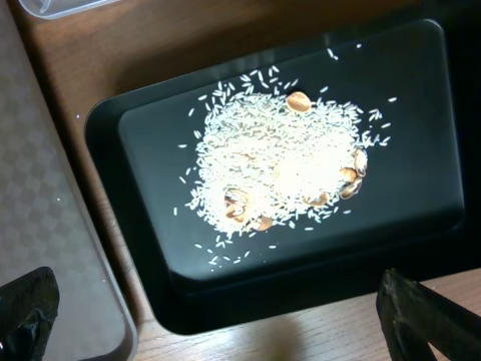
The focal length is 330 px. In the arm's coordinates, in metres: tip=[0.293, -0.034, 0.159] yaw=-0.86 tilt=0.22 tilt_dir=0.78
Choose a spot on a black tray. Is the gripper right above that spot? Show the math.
Black tray: pixel (467, 119)
Where the gripper would land: (218, 180)
Gap right in the image ≈ 0.180 m
Gap up in the image ≈ 0.048 m
Image right, in the arm's axes = (cos(yaw), sin(yaw)) = (cos(-0.86), sin(-0.86)) = (0.652, -0.758)
Image up, in the arm's axes = (-sin(yaw), cos(yaw)) = (0.758, 0.652)
Move = gap right * image right + gap up * image up = 0.180 * (0.652, -0.758) + 0.048 * (0.758, 0.652) = (0.154, -0.105) m
Goal = tip + move = (0.293, -0.034) + (0.154, -0.105) = (0.447, -0.139) m
Distance to move = sqrt(0.154^2 + (-0.105)^2) = 0.186 m
Lined up (within 0.02 m)? 0.186 >= 0.02, so no
